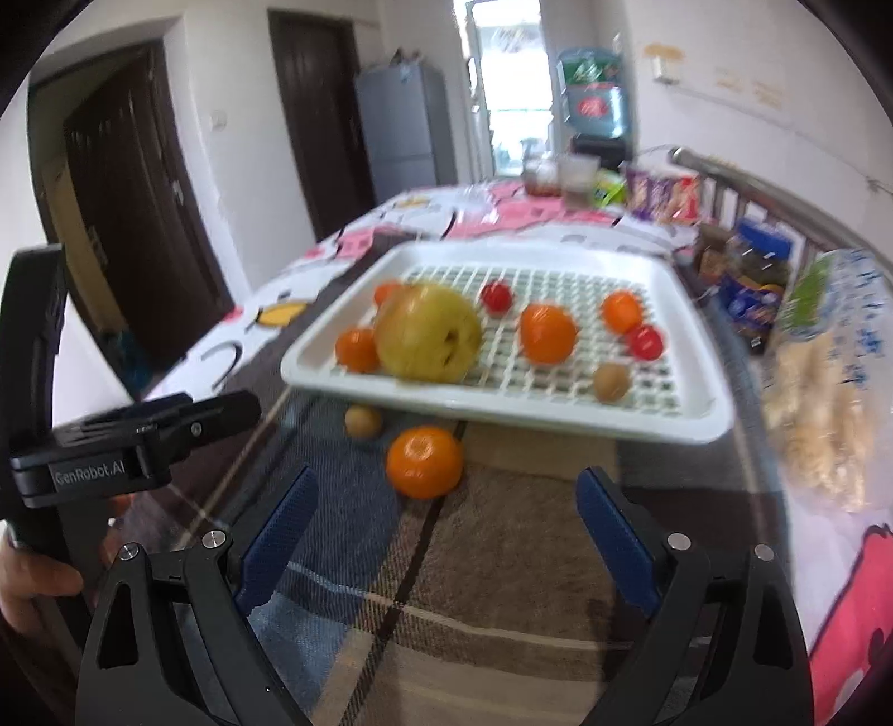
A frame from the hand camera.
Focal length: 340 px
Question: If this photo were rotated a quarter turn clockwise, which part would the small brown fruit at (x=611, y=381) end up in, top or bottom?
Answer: bottom

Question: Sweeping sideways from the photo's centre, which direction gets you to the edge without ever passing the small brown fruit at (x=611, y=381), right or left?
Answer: left

